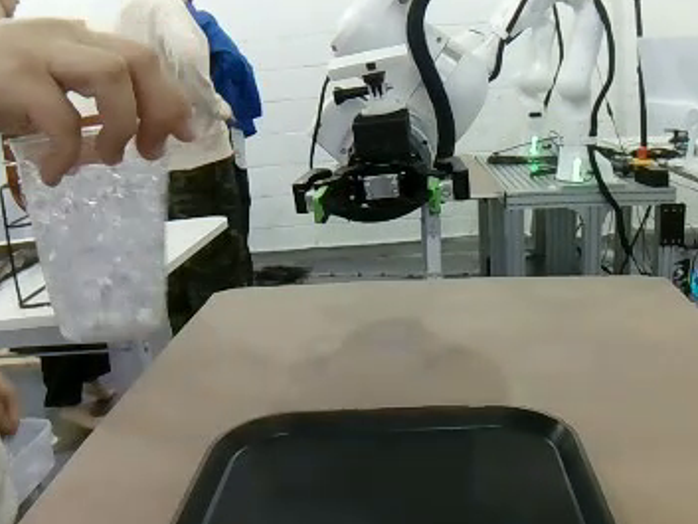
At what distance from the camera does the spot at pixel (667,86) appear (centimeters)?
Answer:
247.4
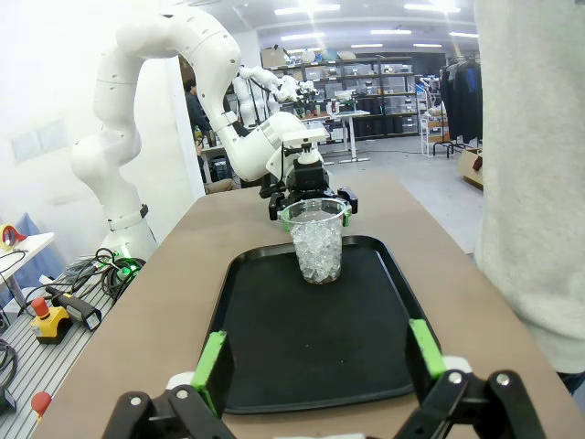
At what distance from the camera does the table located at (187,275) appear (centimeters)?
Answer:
58.1
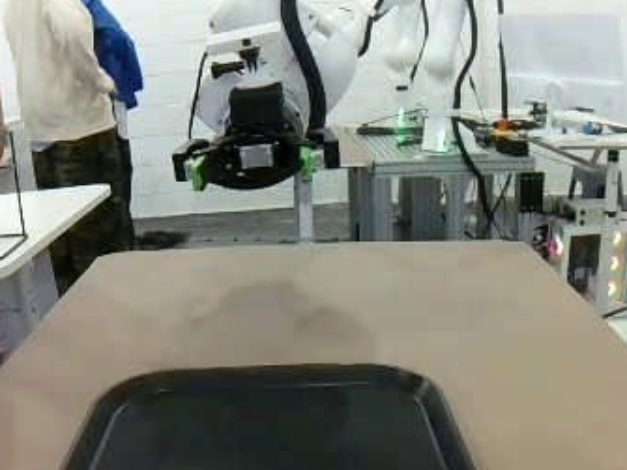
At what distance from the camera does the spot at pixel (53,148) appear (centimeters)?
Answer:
214.8
